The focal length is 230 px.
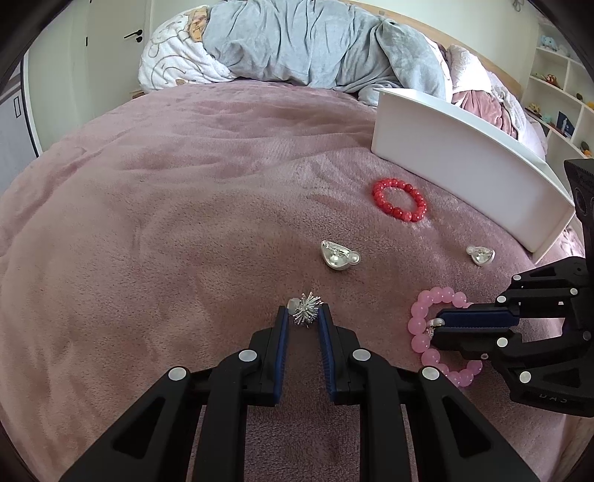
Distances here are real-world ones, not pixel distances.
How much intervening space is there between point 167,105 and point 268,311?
20.62 inches

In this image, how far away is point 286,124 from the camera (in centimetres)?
34.7

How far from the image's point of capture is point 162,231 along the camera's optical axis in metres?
0.151

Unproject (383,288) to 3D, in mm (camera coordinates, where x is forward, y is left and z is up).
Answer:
(144, -56, -22)

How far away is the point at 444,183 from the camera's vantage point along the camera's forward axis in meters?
0.240

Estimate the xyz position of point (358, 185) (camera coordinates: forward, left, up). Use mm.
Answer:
(223, -61, 73)

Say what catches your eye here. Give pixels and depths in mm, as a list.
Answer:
- spiky brooch (306,313): 122 mm
- bed (167,223): 157 mm

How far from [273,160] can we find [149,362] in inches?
9.16

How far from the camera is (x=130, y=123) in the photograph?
0.287m

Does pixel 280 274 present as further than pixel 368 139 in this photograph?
No

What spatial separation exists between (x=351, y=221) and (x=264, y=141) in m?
0.186

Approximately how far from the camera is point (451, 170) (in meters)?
0.222

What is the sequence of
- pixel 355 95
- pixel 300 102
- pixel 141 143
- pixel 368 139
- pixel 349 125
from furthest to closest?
1. pixel 355 95
2. pixel 300 102
3. pixel 349 125
4. pixel 368 139
5. pixel 141 143

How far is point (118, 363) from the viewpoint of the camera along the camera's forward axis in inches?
3.43

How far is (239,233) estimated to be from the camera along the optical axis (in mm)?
161

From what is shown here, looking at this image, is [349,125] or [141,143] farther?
[349,125]

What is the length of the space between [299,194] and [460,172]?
202mm

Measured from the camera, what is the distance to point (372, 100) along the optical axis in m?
0.524
